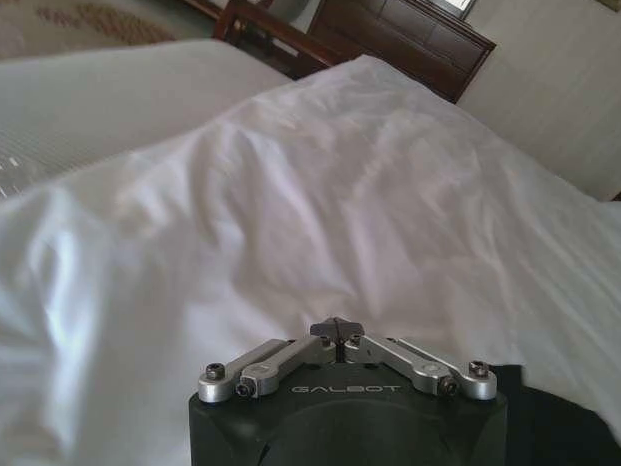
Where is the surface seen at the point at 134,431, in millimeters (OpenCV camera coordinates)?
(-85, 96, 188)

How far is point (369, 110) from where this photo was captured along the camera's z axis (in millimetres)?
833

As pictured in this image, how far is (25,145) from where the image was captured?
0.547 meters

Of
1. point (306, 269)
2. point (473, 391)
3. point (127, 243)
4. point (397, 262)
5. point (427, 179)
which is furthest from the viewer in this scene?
point (427, 179)

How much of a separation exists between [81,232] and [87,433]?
4.72 inches

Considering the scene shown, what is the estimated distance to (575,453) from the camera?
30.1 cm

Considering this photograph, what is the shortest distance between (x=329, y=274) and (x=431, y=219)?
0.226 meters

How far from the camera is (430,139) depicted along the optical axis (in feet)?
2.724

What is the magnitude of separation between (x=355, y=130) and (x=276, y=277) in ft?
1.442

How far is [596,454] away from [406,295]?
7.61 inches

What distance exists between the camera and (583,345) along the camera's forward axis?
45.6 cm

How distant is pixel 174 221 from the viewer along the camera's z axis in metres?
0.287

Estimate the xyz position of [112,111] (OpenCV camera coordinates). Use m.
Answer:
(-0.357, -0.219, 0.714)

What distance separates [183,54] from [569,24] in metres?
2.839

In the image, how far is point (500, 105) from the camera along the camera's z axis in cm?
303.3

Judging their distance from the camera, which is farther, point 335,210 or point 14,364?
point 335,210

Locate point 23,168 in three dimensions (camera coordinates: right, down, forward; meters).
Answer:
(-0.311, -0.070, 0.428)

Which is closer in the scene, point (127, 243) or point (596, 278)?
point (127, 243)

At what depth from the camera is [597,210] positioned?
1.179 metres

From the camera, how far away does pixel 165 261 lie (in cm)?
26.0

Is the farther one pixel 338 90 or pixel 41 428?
pixel 338 90

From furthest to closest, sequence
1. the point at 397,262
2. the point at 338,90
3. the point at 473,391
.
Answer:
the point at 338,90 → the point at 397,262 → the point at 473,391

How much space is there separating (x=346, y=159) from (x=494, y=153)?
661 mm
